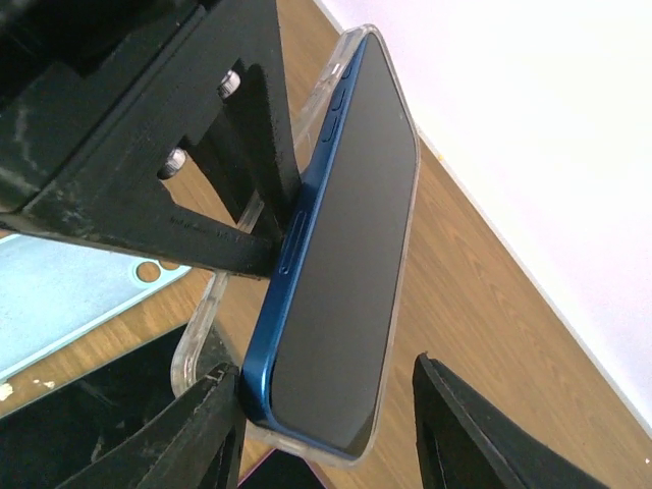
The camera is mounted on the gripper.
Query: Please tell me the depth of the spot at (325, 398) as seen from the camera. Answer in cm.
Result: 10.7 cm
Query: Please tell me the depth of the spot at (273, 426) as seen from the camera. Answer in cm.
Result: 8.8 cm
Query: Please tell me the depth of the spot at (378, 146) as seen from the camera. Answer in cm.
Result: 15.0 cm
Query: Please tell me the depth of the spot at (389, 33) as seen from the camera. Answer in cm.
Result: 47.0 cm
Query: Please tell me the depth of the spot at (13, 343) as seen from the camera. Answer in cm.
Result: 23.1 cm
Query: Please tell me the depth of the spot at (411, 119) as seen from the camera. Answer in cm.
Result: 19.0 cm
